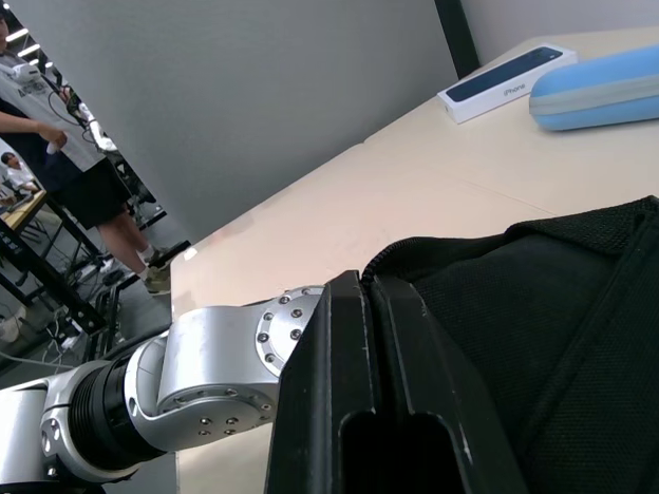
[request] depth from camera for point (x=143, y=422)
Measure in centimeters. Reply in plain English.
[reply] That's 19.5cm.
[request] Between point (x=647, y=225) and point (x=41, y=21), which is further from where the shot was taken? Reply in plain English.
[reply] Point (x=41, y=21) is the more distant one.
[request] Checking: how far is point (x=474, y=122) from my camera right now? Measure in centimeters. Reply in plain English.
[reply] It's 58.4cm away.
[request] Estimate the distance between the camera and point (x=313, y=163). Measure in centimeters. Reply in plain English.
[reply] Somewhere near 76.2cm.
[request] depth from camera for point (x=499, y=276)
Measure in centimeters. Reply in plain English.
[reply] Looks like 11.6cm.
[request] What is the depth value of point (x=540, y=328)? Measure in centimeters. Reply in plain English.
[reply] I'd estimate 10.1cm.
